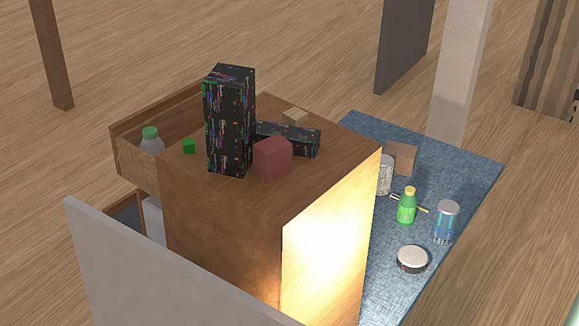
From the look of it, the box near 402,157 is 2.00 meters from the camera.
Measured from the camera, the farther of the bottle near 406,207 and the block near 189,146 is the bottle.
The box near 402,157 and the cube near 295,117 are 0.87 meters apart.
Of the surface at 126,299 and the surface at 463,184, the one farther from the camera is the surface at 463,184.
From the camera, the surface at 442,184 is more distant than the surface at 199,113 by 0.58 meters.
Going straight from the surface at 463,184 to the block near 189,146 covers 1.14 meters.
The distance from the camera to the cube near 295,117 is 1.21 meters.
